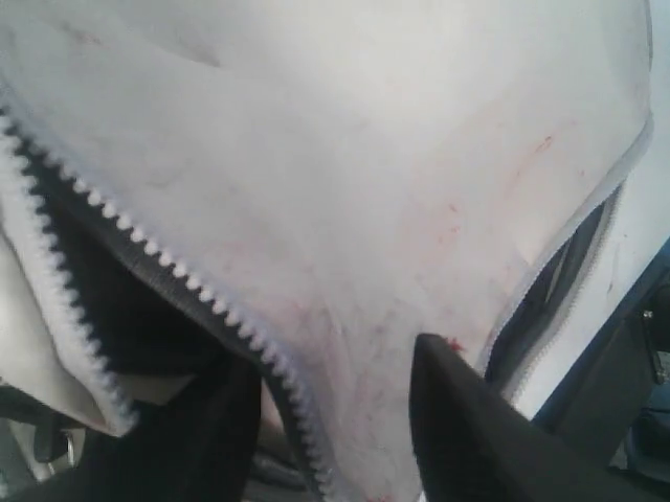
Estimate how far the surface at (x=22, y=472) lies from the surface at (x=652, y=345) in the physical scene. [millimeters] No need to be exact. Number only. 536
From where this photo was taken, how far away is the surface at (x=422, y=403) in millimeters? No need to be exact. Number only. 107
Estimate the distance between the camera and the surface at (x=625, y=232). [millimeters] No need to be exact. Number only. 495
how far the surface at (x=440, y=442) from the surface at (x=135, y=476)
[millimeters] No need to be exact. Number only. 55
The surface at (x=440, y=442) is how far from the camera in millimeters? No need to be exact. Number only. 95
